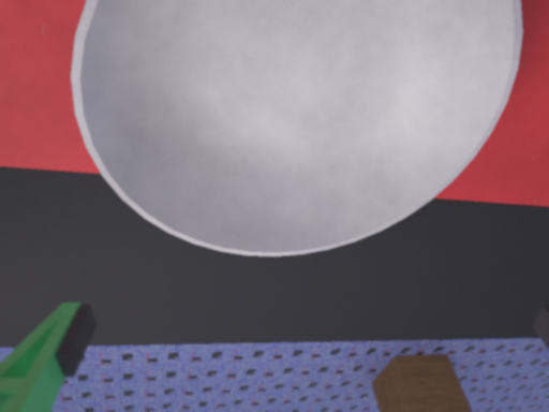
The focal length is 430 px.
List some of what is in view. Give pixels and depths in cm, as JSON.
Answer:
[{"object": "bowl", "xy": [288, 111], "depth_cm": 22.1}]

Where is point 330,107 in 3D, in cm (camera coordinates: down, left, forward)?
(-5.1, -2.9, 22.3)

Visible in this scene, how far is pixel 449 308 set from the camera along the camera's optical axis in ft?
1.36

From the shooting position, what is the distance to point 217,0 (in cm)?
17.7

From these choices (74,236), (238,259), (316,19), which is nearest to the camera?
(316,19)

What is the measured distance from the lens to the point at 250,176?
241 mm

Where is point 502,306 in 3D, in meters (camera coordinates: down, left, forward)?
(0.101, -0.229, 0.427)

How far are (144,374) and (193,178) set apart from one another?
6.977ft

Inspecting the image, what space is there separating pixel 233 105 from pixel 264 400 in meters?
2.62

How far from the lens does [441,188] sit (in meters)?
0.22

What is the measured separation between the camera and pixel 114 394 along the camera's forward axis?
86.49 inches

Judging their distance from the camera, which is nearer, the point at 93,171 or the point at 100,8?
the point at 100,8

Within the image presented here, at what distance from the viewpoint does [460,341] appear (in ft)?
7.57

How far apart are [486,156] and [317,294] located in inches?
6.83

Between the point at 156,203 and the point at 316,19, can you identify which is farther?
the point at 156,203

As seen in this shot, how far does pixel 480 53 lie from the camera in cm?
18.2

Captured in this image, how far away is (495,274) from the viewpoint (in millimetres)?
380

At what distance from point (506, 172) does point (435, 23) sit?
0.463ft
